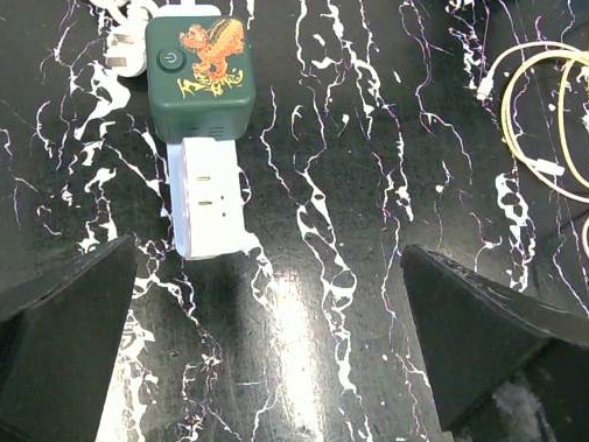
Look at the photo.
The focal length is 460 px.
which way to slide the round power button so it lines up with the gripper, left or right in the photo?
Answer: Right
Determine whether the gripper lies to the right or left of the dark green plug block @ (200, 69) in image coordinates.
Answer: Right
